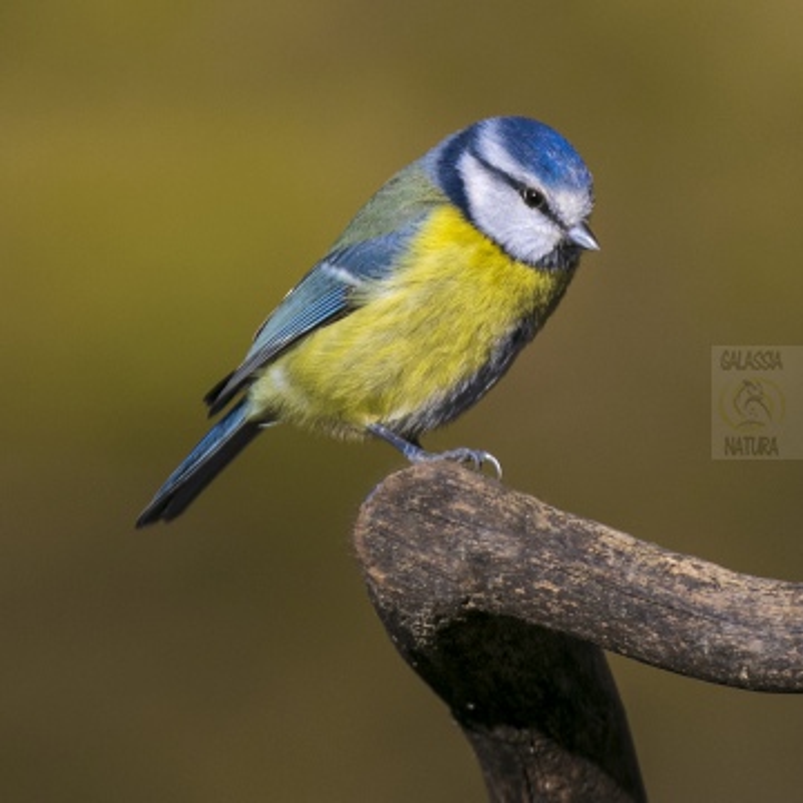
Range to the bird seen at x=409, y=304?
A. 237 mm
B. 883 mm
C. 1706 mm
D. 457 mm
D
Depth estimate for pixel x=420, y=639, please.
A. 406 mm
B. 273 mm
A
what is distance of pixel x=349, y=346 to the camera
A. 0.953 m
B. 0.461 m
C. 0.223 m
B
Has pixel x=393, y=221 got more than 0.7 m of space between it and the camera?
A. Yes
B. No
B
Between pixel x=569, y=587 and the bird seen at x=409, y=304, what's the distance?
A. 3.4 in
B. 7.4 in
A
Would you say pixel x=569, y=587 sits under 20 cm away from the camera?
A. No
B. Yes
A
